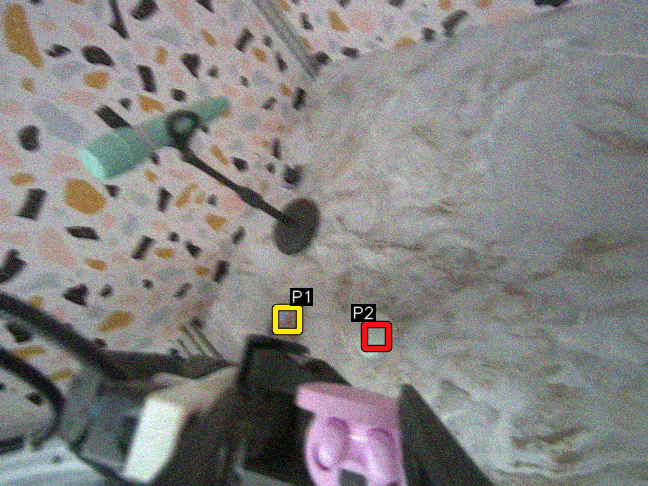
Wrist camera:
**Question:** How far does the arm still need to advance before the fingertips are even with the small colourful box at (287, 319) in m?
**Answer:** Approx. 0.321 m.

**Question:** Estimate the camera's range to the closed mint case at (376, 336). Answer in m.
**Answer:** Approx. 0.377 m.

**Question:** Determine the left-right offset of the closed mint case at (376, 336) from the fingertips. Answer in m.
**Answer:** 0.083 m right.

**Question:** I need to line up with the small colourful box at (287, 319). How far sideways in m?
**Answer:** 0.051 m left.

